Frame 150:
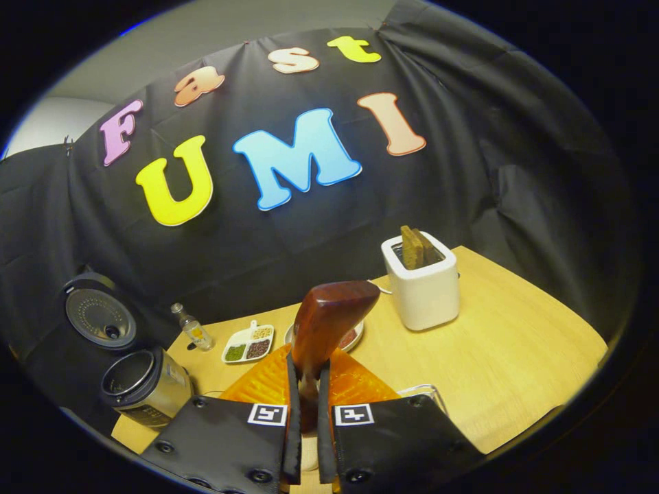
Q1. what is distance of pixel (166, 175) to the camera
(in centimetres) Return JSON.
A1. {"result_cm": 63}

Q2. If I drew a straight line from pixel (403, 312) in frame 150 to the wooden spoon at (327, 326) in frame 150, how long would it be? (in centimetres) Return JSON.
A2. {"result_cm": 40}

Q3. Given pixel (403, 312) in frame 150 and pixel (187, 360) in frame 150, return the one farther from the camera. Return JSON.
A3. {"result": "pixel (187, 360) in frame 150"}

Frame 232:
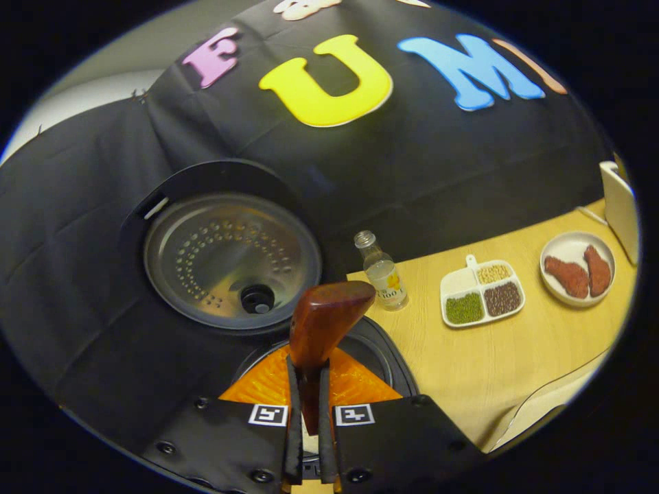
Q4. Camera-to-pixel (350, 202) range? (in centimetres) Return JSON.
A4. {"result_cm": 60}

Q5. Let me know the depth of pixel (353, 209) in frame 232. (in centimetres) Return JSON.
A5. {"result_cm": 61}

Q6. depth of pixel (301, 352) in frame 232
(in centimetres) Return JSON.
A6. {"result_cm": 9}

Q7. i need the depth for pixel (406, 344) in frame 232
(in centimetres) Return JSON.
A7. {"result_cm": 34}

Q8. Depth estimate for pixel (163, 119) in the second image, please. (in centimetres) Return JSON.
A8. {"result_cm": 60}

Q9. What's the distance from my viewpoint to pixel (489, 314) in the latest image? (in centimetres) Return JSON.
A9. {"result_cm": 29}

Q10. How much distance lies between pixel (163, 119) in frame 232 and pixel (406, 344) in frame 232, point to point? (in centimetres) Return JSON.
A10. {"result_cm": 126}

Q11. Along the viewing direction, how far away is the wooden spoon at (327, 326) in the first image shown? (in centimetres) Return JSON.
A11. {"result_cm": 8}

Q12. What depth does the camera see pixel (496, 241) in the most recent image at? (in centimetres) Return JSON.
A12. {"result_cm": 46}

